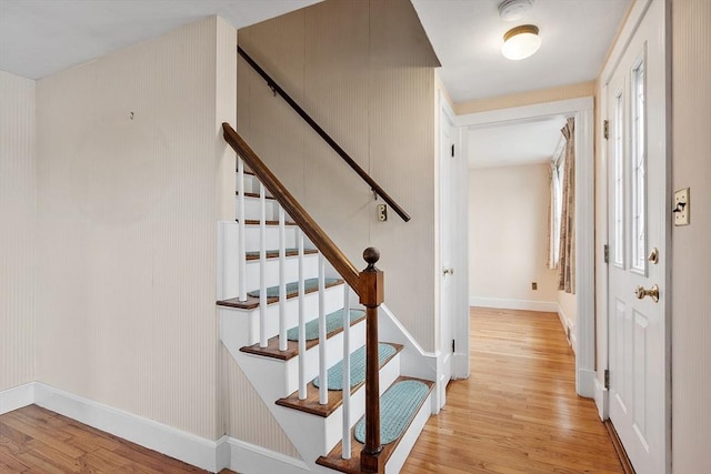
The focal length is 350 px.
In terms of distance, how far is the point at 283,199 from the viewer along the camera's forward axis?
5.25 feet

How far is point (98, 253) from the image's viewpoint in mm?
2090

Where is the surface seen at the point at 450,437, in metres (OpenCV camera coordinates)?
(0.54, 1.15, 2.00)

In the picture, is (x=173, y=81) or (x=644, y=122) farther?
(x=173, y=81)

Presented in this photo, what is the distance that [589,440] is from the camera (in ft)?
6.48

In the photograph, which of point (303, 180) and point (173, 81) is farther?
point (303, 180)

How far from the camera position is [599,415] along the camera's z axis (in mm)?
2234

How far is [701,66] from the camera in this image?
41.7 inches

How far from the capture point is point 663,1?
1286mm

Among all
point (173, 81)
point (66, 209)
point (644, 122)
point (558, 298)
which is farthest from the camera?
point (558, 298)

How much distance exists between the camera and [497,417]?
221 centimetres

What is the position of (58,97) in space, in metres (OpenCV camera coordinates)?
(-1.96, -0.92, 2.29)

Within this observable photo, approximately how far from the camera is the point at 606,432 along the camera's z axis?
6.75 ft

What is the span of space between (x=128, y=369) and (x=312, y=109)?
2081 mm

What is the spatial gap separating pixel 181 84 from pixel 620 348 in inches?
109

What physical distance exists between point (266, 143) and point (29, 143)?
1580 mm

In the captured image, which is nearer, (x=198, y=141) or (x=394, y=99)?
(x=198, y=141)

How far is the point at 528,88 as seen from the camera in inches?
101

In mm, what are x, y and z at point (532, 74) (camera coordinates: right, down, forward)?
(1205, -1103, 2369)

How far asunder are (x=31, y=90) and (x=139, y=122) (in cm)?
119

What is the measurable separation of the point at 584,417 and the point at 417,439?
1137 mm

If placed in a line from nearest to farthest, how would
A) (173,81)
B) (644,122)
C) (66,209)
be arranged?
1. (644,122)
2. (173,81)
3. (66,209)

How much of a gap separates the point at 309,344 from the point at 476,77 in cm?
205
